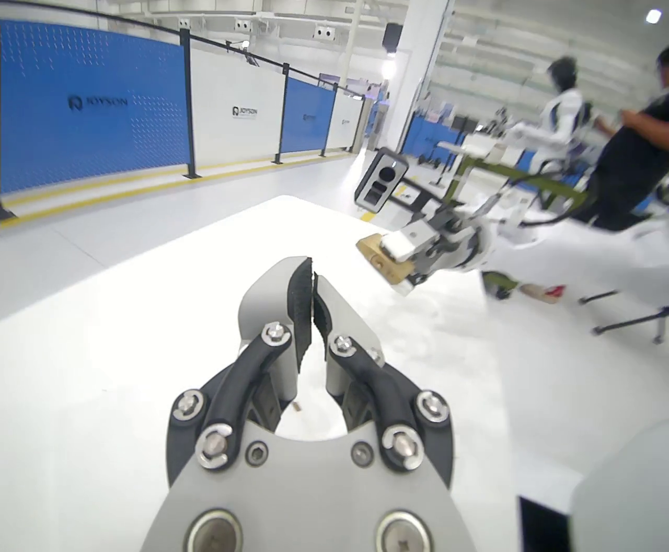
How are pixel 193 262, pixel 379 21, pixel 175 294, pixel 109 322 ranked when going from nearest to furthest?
1. pixel 109 322
2. pixel 175 294
3. pixel 193 262
4. pixel 379 21

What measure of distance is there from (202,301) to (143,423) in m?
0.171

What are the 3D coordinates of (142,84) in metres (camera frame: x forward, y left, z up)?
(1.705, 1.266, 1.423)

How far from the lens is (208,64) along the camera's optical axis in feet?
6.778

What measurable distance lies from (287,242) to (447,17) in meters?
5.368

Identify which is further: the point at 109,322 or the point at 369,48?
the point at 369,48

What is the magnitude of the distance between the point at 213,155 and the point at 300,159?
171.7cm

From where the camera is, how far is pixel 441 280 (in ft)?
1.777

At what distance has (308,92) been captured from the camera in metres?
3.346

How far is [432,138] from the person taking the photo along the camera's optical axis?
4.713 metres

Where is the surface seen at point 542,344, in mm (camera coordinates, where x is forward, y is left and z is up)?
(1435, -1368, -393)

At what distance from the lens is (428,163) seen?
4.989 meters

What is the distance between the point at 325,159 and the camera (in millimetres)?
4335

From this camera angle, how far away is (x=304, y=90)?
3273mm

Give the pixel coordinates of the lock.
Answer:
[387, 261]

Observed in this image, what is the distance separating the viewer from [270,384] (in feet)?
0.283

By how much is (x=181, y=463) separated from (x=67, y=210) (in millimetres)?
2201
